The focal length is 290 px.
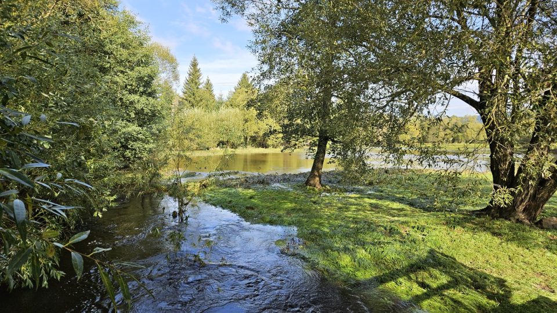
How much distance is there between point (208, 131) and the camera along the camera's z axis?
102 feet

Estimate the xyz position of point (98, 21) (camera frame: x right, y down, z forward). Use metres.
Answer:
(-6.64, -4.99, 10.76)

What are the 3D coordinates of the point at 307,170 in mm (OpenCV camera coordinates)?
(3087, 1498, 30656)

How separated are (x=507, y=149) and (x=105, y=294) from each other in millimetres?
8805

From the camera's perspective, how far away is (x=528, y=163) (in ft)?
17.7

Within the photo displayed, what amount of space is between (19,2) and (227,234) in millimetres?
7985

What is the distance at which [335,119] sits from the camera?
9688mm

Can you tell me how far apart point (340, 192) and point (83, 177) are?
12.1 meters

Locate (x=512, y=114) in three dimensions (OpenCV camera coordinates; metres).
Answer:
(3.89, -0.70, 4.84)

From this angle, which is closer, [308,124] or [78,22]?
[78,22]

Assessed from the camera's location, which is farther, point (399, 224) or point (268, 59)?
point (268, 59)

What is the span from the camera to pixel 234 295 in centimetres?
632

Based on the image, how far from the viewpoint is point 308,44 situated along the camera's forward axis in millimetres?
8305

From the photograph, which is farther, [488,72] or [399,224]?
[399,224]

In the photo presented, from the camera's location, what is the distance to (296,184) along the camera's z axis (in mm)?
18328

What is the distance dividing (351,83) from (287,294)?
5.20 m

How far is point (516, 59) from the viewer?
4953 millimetres

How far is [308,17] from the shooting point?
8.42 meters

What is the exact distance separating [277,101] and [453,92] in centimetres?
694

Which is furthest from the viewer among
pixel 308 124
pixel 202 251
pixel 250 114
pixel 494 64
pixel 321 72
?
pixel 250 114

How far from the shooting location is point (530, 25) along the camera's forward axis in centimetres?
573

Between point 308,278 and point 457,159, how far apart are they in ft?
14.1

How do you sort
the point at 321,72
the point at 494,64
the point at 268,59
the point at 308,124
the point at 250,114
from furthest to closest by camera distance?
the point at 250,114, the point at 308,124, the point at 268,59, the point at 321,72, the point at 494,64
